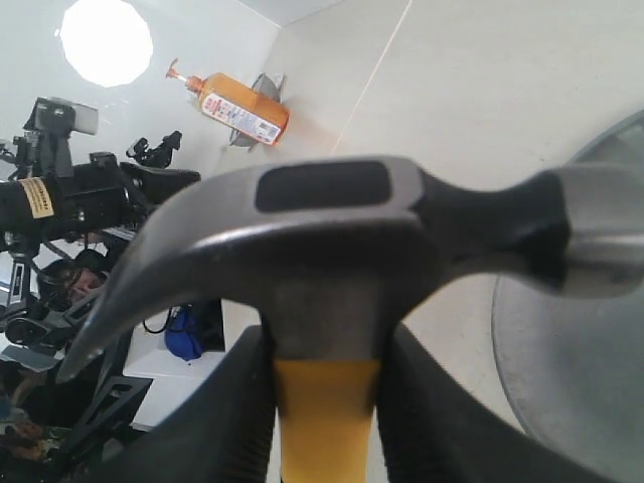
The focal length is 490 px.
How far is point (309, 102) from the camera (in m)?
1.024
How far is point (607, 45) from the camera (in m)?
0.349
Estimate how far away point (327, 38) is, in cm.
112.9
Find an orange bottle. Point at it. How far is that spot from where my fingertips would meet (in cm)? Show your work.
Where the fingertips would meet: pixel (327, 360), depth ≈ 12.0 cm
Orange bottle: pixel (231, 103), depth ≈ 109.3 cm
Forward = object depth - fingertip depth = 109.3 - 12.0 = 97.3 cm
Right of the fingertips ≈ -19.7 cm
Down from the fingertips ≈ -29.3 cm
Total distance = √(forward² + right² + down²) = √(97.3² + (-19.7)² + (-29.3)²) = 103.5 cm
